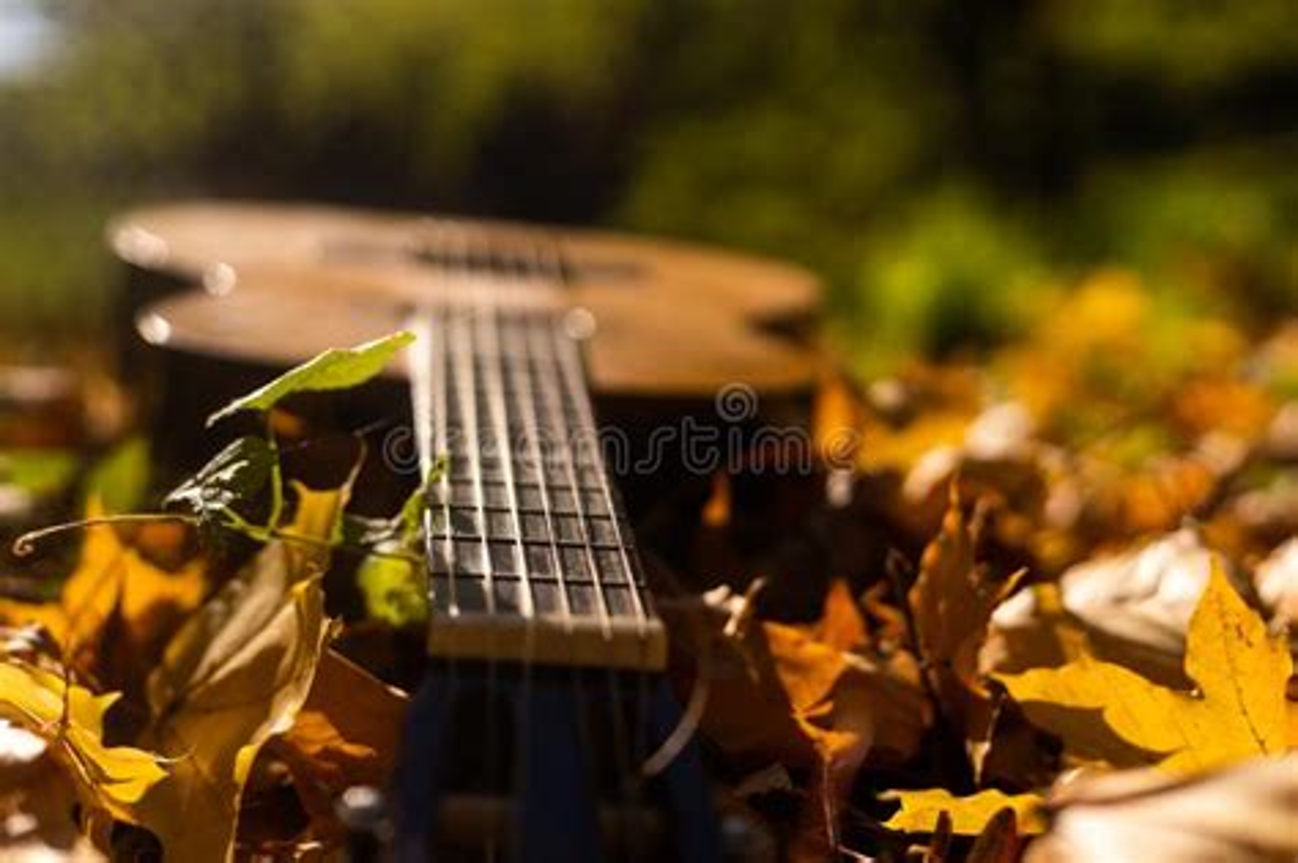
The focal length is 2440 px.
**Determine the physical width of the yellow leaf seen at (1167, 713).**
About 7.1 cm

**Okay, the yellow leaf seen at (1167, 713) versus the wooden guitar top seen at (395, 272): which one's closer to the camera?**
The yellow leaf

